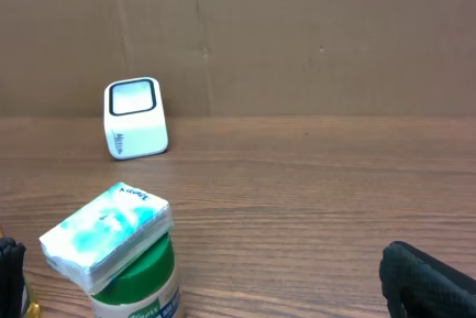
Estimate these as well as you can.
- The teal packet: how long? Reply in plain English.
- I'd say 7.4cm.
- Compute the norm of the vector from the teal packet @ (110, 231) to the jar @ (137, 303). Reply in plain English.
- Around 5.3cm.
